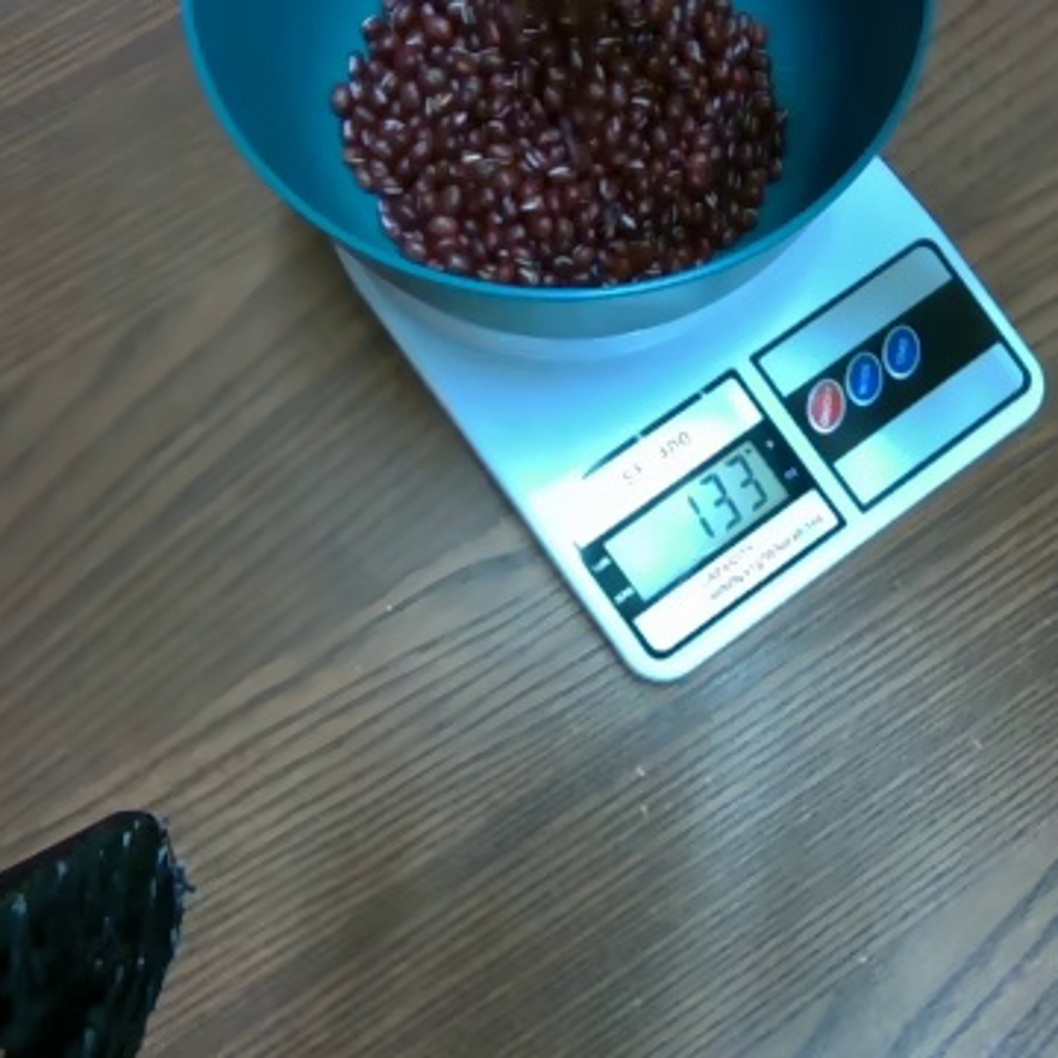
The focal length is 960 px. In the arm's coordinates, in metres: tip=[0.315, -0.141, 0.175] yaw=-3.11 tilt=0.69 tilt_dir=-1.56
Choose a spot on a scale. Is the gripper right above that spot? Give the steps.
Scale: at (712, 483)
Where the gripper would land: (630, 798)
Offset right in the picture ≈ 0.022 m
Offset up in the picture ≈ 0.087 m
Picture right, in the arm's axes = (cos(yaw), sin(yaw)) = (cos(-3.11), sin(-3.11)) = (-1.000, -0.032)
Picture up, in the arm's axes = (-sin(yaw), cos(yaw)) = (0.032, -1.000)
Move = offset right * picture right + offset up * picture up = 0.022 * (-1.000, -0.032) + 0.087 * (0.032, -1.000) = (-0.019, -0.088) m
Target = tip + move = (0.315, -0.141) + (-0.019, -0.088) = (0.296, -0.229) m
Distance to move = sqrt((-0.019)^2 + (-0.088)^2) = 0.090 m
Lined up (within 0.02 m)? 0.090 >= 0.02, so no
